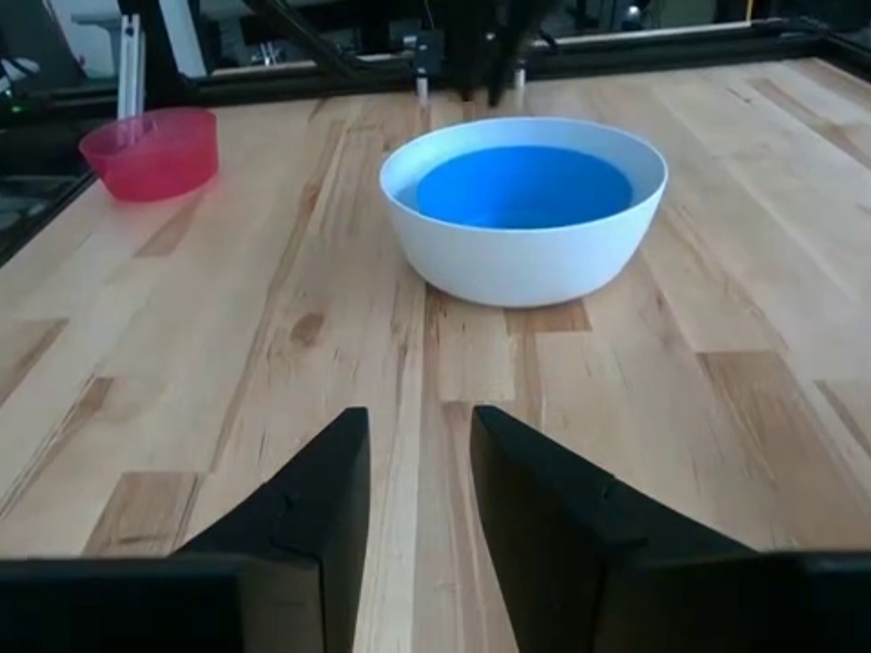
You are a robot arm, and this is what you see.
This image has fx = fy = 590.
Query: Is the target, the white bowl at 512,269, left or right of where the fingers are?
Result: Right
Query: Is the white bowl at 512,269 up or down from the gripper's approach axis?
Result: Down
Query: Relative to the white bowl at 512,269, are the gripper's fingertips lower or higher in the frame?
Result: Lower
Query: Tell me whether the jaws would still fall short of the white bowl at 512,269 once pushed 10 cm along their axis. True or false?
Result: True
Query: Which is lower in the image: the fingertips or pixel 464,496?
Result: Pixel 464,496
